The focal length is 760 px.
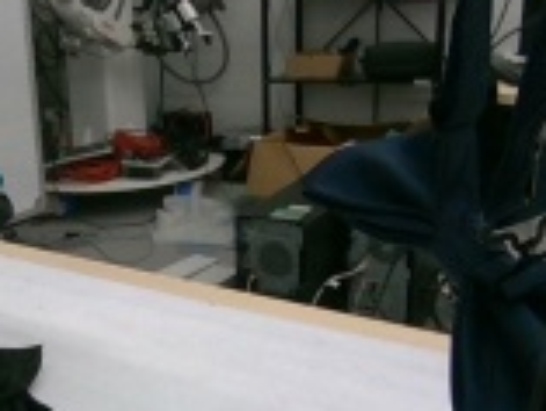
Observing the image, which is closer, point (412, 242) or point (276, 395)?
point (412, 242)

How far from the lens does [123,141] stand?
307.6 cm

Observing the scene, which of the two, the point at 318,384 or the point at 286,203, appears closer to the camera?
the point at 318,384

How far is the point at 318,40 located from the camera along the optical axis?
3.496 m

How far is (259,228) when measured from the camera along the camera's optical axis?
5.676ft

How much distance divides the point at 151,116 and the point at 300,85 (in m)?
0.736

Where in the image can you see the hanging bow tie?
(485,186)

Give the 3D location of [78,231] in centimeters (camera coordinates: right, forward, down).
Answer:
(-73.9, 280.3, 9.7)

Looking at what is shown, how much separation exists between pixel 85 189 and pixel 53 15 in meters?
0.673

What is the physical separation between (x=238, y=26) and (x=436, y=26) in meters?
0.855

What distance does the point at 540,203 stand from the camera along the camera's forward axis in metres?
0.202

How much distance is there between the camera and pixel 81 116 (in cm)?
321.7

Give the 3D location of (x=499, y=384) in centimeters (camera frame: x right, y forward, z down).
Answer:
(5.9, 22.2, 4.9)

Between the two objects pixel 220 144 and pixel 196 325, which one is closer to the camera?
pixel 196 325

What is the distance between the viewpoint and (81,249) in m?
2.630

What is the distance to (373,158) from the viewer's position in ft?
0.802

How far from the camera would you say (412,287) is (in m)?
1.862

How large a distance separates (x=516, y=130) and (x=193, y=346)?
29.4cm
